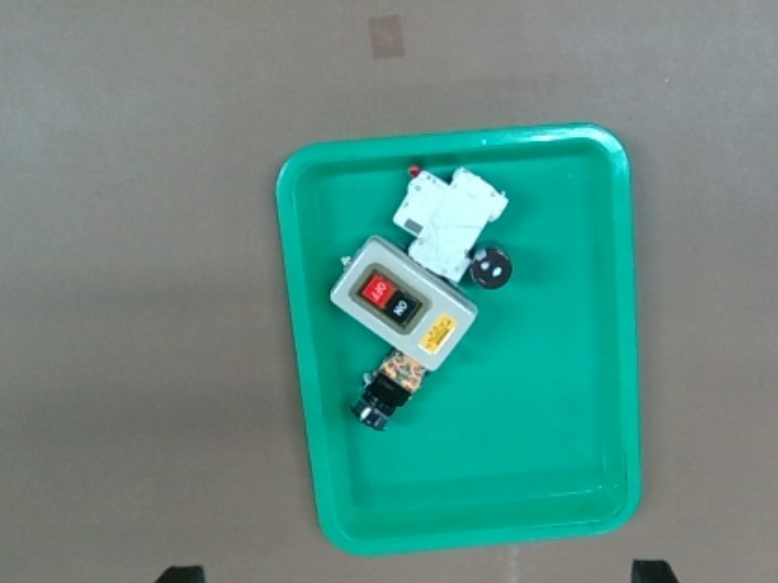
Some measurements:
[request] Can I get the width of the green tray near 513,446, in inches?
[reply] The green tray near 513,446: about 10.2 inches.
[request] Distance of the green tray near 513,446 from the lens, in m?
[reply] Roughly 0.605 metres from the viewpoint.
